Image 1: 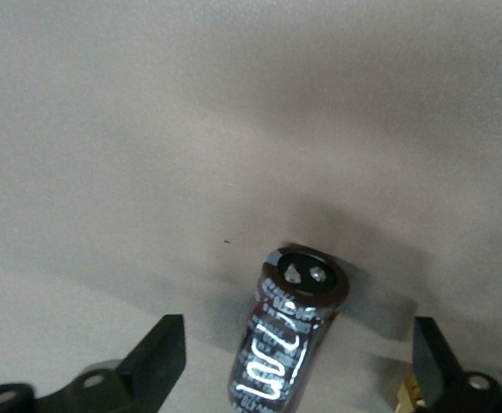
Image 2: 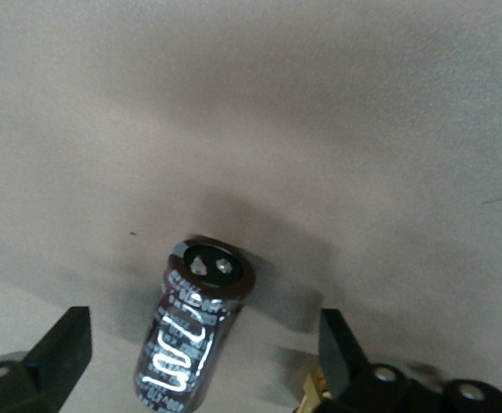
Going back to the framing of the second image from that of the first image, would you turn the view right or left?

Right.

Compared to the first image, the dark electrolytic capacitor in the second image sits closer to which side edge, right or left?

Left.

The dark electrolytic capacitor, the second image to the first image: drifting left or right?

Right.

